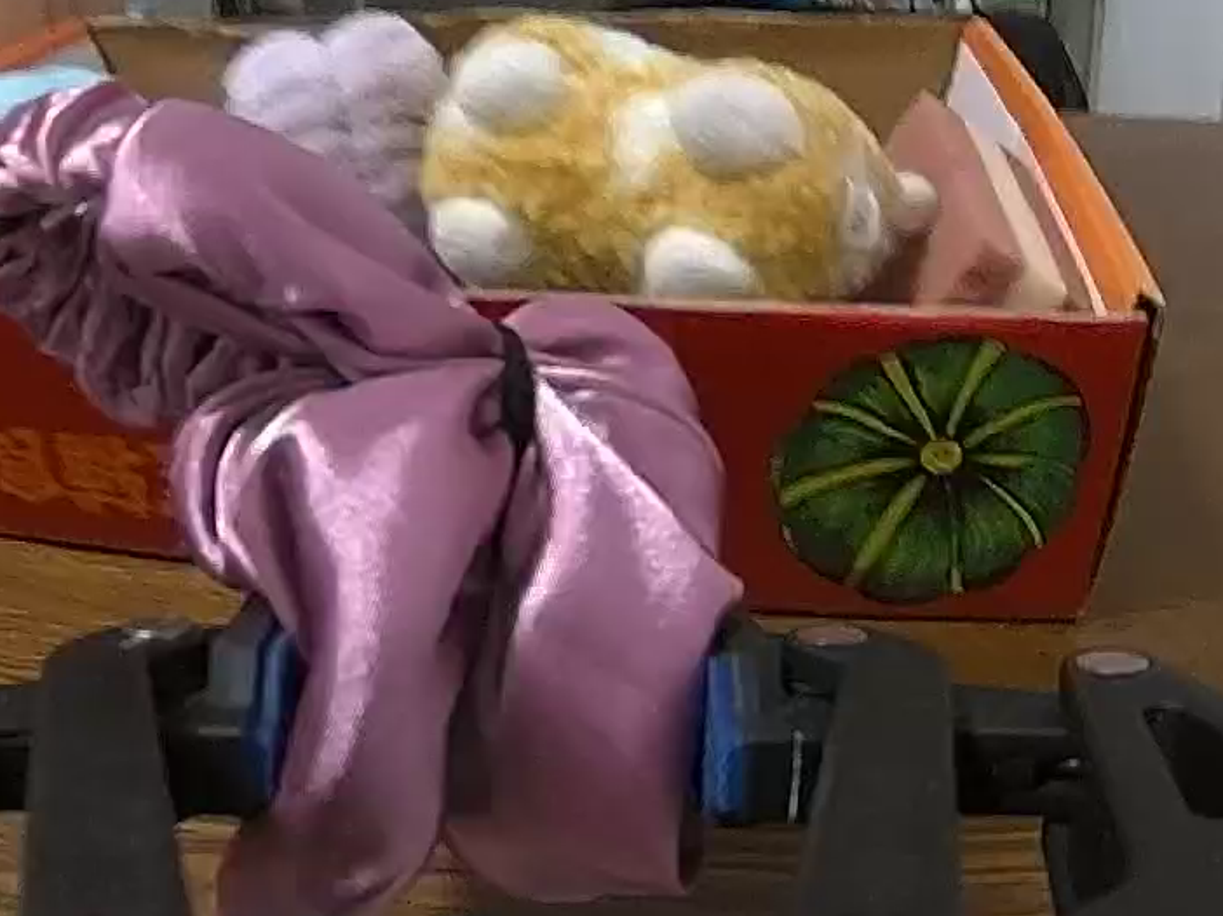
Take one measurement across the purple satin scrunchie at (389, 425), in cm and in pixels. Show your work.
True size ≈ 8.1 cm
Edges: (239, 117), (557, 901)
Size in pixels = √((557 - 239)² + (901 - 117)²) = 846 px
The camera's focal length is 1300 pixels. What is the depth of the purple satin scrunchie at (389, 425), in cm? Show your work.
Distance from the camera = focal length × true size / size in pixels = 1300 × 8.1 / 846 = 12.4 cm
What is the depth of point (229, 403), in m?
0.12
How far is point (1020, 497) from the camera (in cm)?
22.7
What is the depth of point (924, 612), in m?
0.24
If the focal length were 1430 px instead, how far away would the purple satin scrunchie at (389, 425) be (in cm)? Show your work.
Distance from the camera = focal length × true size / size in pixels = 1430 × 8.1 / 846 = 13.7 cm
